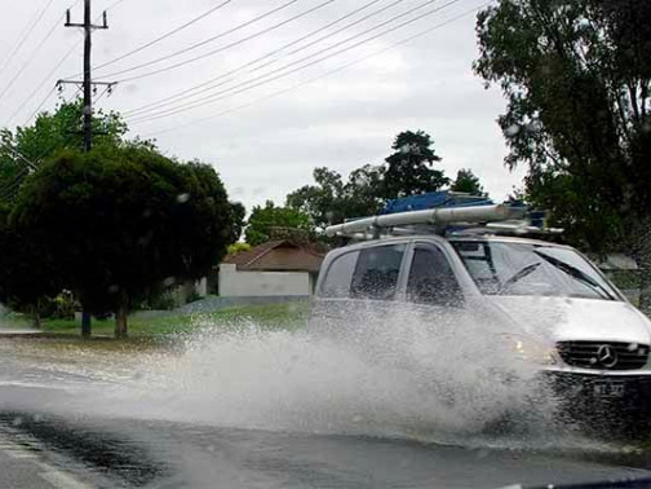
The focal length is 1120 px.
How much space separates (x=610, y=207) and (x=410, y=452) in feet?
68.3

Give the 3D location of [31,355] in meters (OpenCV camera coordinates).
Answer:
(-6.18, 2.32, 23.78)

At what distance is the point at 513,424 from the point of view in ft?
30.0

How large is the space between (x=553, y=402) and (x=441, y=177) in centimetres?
5390

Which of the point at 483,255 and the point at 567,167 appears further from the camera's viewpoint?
the point at 567,167

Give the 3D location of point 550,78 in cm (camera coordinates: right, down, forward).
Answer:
(510, -376, 2534)

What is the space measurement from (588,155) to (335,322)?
1616cm

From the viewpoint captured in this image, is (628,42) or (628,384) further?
(628,42)

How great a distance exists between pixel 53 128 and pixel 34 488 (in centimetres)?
6870

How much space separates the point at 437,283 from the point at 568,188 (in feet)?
77.9

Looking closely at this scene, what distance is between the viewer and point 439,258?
34.4 feet

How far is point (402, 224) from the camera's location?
11580mm

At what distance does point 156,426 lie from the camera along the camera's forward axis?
10.7 metres

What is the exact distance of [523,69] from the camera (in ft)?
92.0

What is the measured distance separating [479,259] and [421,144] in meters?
53.5

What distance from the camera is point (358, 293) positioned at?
11.5 m

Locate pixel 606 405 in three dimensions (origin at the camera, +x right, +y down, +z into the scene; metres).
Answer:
(2.24, 1.28, 8.93)

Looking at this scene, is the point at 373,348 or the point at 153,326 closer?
the point at 373,348

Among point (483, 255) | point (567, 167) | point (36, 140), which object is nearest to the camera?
point (483, 255)

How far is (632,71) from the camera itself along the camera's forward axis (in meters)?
23.9

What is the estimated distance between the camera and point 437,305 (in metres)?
10.1

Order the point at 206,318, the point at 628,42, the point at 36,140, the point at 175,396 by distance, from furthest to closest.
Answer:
the point at 36,140, the point at 206,318, the point at 628,42, the point at 175,396

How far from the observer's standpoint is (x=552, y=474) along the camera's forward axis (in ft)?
24.8
